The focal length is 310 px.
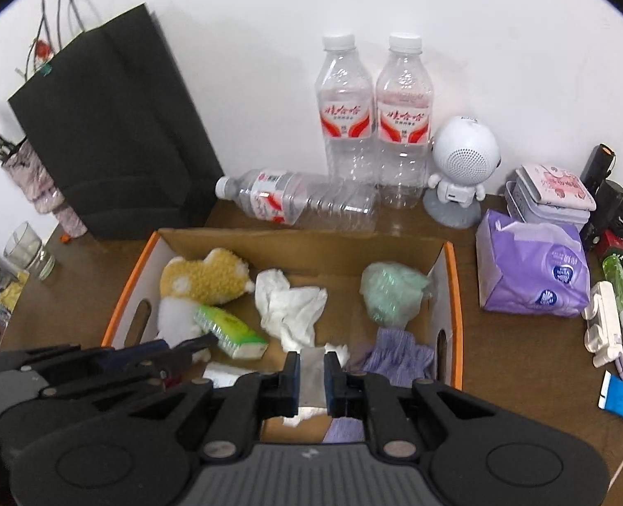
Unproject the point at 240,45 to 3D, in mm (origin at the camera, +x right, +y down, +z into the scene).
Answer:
(-83, -250, 295)

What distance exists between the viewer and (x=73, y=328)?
358 millimetres

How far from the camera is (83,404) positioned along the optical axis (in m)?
0.082

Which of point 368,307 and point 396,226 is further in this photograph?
point 396,226

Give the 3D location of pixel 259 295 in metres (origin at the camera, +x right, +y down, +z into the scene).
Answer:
(-0.053, 0.044, 0.308)

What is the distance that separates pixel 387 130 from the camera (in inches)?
12.02

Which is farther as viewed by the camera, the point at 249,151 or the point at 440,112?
the point at 249,151

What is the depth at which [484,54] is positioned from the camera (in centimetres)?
24.4

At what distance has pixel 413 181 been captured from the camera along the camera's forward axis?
0.360 meters

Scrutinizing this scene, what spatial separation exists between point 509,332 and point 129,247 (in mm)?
543

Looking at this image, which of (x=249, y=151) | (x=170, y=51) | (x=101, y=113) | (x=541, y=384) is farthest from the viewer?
(x=249, y=151)

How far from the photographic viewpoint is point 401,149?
1.051 feet

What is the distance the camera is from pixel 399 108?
281 millimetres

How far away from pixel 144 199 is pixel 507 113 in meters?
0.479

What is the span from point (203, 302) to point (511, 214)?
407mm

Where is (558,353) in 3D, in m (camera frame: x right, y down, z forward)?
(0.274, 0.100, 0.241)

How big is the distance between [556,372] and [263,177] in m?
0.414

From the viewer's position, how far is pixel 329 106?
0.300 meters

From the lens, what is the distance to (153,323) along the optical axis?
32.1cm

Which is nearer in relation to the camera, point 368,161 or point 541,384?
point 541,384

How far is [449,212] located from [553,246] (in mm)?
148

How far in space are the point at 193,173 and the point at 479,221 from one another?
39.3 cm

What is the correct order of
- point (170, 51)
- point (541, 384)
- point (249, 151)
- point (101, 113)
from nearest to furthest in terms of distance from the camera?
point (541, 384) → point (101, 113) → point (170, 51) → point (249, 151)
